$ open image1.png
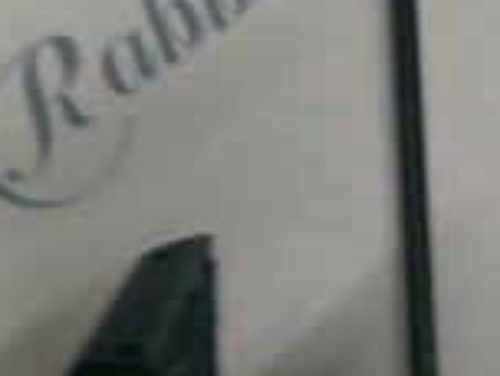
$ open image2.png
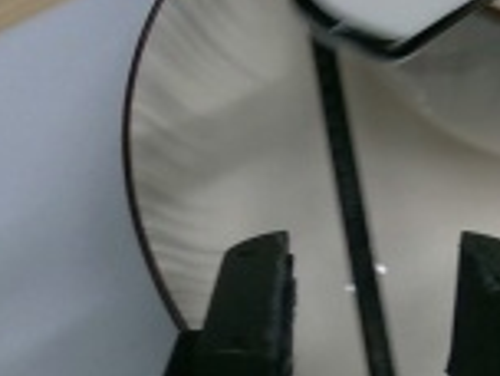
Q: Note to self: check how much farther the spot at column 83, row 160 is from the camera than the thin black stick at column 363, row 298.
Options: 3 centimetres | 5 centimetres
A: 3 centimetres
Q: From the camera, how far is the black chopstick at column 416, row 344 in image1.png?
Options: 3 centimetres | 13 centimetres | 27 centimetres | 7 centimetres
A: 13 centimetres
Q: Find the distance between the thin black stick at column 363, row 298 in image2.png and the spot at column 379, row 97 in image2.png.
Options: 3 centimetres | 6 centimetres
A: 6 centimetres
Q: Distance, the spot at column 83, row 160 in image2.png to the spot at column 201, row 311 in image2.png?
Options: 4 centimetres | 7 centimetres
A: 7 centimetres
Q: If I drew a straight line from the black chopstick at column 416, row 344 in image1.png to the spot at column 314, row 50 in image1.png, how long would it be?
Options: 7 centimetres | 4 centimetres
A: 7 centimetres
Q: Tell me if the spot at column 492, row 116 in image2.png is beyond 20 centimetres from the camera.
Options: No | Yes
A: No
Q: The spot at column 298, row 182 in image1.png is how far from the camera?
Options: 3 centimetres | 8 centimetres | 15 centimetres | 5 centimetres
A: 15 centimetres
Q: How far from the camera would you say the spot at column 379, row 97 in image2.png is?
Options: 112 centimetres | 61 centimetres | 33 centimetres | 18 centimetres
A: 18 centimetres
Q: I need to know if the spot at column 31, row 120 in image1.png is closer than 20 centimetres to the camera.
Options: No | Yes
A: Yes
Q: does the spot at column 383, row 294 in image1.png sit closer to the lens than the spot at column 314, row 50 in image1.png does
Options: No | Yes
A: Yes
